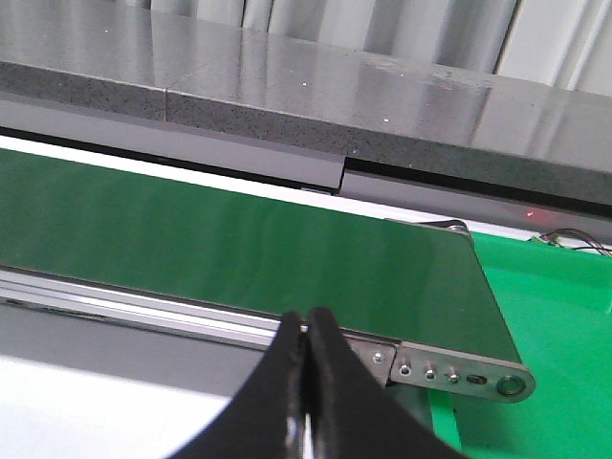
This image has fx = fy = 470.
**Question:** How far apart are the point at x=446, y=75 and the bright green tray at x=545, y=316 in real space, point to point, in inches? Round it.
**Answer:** approximately 26 inches

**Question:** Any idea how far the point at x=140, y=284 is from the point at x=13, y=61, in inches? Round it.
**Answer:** approximately 17 inches

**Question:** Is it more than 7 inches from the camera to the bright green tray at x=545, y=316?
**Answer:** yes

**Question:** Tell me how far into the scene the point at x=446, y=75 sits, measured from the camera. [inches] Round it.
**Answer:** approximately 39 inches

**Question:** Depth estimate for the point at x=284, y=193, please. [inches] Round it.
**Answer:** approximately 23 inches

